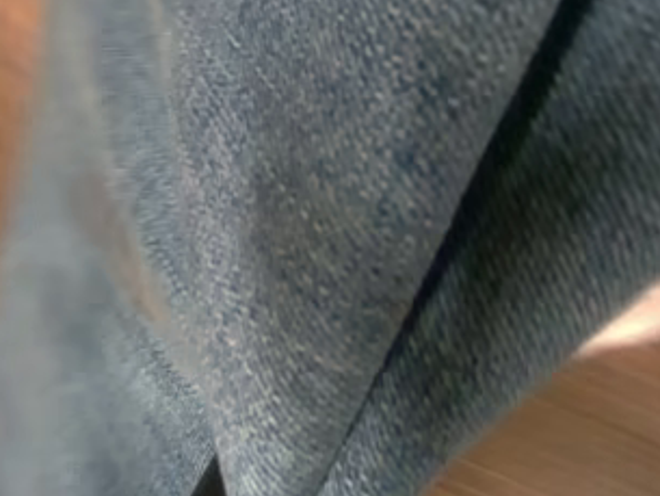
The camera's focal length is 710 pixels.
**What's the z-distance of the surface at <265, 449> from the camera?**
Roughly 68 mm.

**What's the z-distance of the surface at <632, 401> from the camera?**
Roughly 220 mm.

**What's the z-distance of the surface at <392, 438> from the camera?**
Roughly 68 mm.

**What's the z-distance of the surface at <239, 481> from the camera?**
Roughly 76 mm.

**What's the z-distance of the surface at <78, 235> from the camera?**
Roughly 214 mm.

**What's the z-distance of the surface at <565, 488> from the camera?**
Roughly 230 mm.

